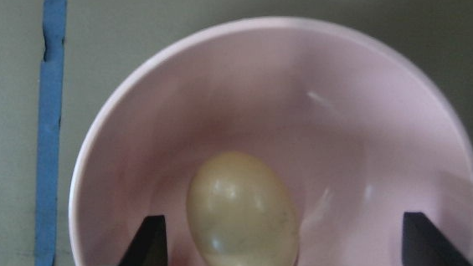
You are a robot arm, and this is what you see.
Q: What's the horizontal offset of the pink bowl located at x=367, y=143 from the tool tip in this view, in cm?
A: right 3.8
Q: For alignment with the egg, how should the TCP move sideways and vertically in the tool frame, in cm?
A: left 1.6; up 0.6
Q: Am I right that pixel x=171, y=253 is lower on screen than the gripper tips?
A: yes
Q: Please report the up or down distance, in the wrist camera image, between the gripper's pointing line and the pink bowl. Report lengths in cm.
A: up 3.1
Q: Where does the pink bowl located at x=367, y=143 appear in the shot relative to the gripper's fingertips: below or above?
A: above
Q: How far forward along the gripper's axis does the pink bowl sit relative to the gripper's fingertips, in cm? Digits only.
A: 0.9
